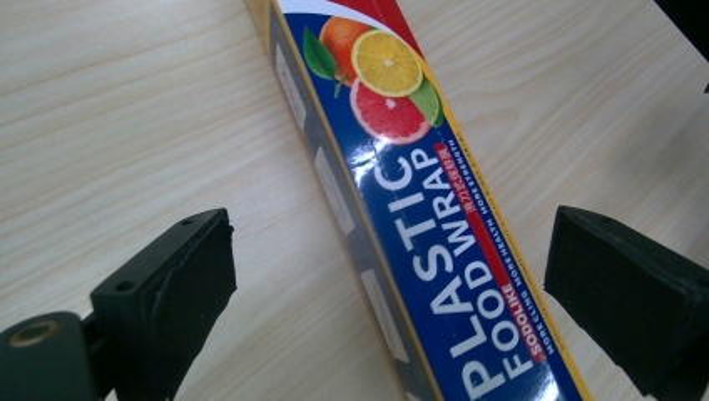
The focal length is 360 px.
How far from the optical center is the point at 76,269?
0.145 meters

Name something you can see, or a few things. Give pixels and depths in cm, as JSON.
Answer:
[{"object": "box", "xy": [418, 208], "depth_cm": 13.0}]

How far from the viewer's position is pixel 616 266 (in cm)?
7.4

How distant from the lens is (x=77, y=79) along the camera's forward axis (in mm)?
166

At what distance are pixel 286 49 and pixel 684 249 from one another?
0.263 meters

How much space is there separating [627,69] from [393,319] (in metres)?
0.263

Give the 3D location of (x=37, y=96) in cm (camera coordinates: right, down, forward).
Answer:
(-14.1, -4.7, 16.0)

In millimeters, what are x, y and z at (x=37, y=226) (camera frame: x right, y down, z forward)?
(-129, 10, 146)

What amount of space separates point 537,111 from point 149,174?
8.75 inches

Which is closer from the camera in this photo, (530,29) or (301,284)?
(301,284)

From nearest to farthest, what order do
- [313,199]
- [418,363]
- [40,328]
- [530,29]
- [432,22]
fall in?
[40,328] < [418,363] < [313,199] < [432,22] < [530,29]

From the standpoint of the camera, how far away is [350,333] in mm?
163

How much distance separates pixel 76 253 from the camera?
0.146 metres

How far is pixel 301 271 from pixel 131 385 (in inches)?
4.08

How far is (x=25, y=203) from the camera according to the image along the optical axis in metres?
0.147

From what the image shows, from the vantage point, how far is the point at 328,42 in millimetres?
141

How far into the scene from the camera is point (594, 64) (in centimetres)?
25.4

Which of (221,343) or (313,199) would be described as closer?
(221,343)
